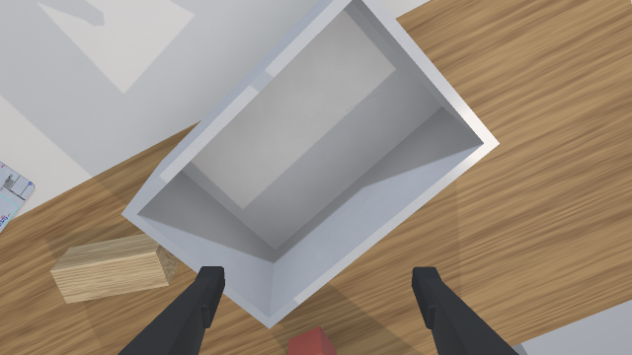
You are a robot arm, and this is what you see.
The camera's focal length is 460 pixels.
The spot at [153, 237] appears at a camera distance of 10.0 inches.
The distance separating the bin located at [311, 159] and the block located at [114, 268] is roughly 6.1 inches.
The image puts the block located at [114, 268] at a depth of 12.5 inches.
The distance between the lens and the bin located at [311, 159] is 12.7 inches.
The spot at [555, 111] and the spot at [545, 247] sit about 4.3 inches from each other.
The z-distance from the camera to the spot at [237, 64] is 11.7 inches.
